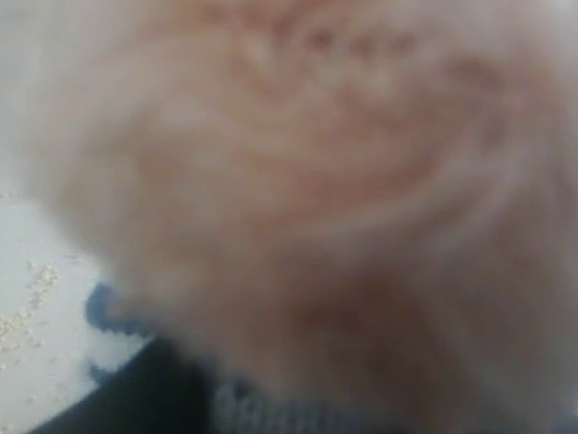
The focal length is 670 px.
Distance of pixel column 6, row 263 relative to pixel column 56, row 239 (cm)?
2.3
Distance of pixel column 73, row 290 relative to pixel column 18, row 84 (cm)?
9.6
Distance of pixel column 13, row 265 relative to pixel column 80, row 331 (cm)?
3.5
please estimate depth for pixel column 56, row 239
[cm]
27.5
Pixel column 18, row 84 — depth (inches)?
11.6
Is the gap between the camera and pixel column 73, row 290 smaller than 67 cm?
Yes.
